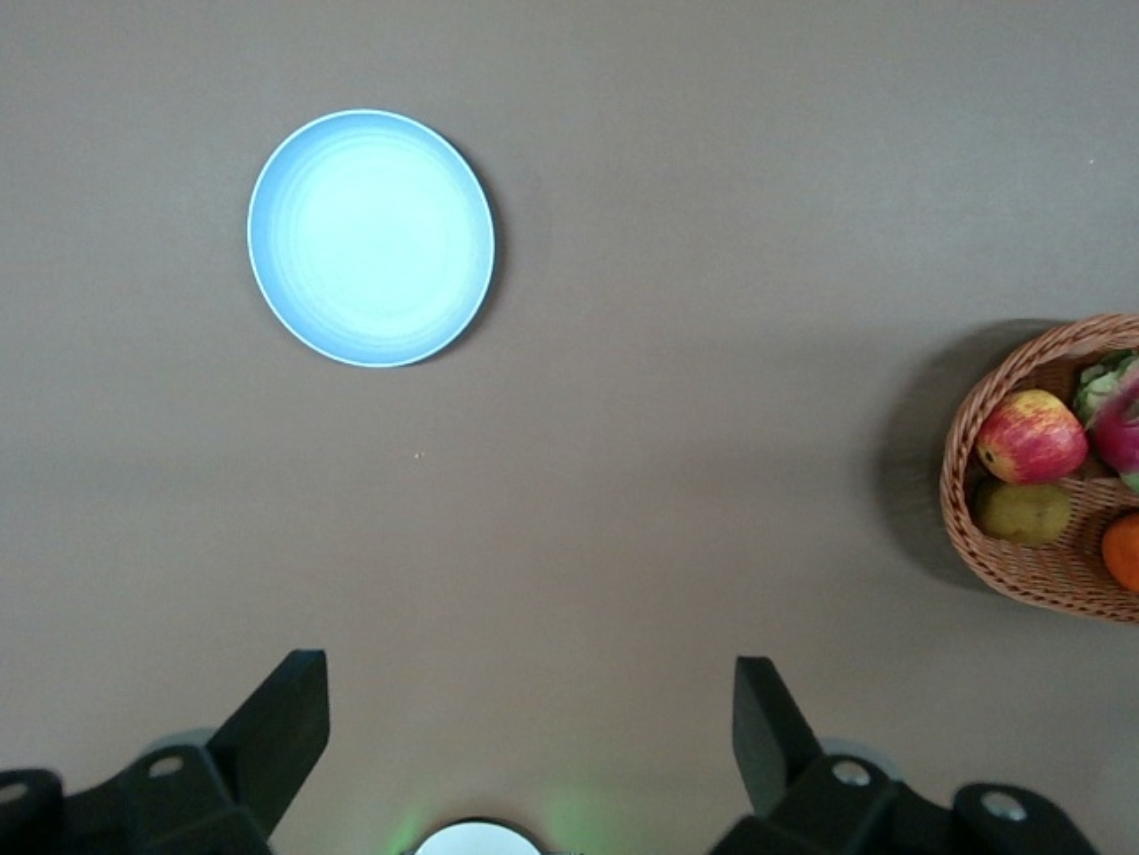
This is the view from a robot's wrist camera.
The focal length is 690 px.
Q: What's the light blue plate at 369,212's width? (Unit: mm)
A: The light blue plate at 369,212 has a width of 199 mm.
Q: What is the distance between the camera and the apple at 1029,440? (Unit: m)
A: The camera is separated from the apple at 1029,440 by 0.514 m.
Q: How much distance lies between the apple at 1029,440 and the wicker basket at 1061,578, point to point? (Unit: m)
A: The apple at 1029,440 and the wicker basket at 1061,578 are 0.162 m apart.
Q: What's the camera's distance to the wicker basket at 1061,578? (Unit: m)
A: Along the camera's viewing axis, the wicker basket at 1061,578 is 0.590 m out.
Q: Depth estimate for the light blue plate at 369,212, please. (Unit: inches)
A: The z-distance from the camera to the light blue plate at 369,212 is 22.1 in.
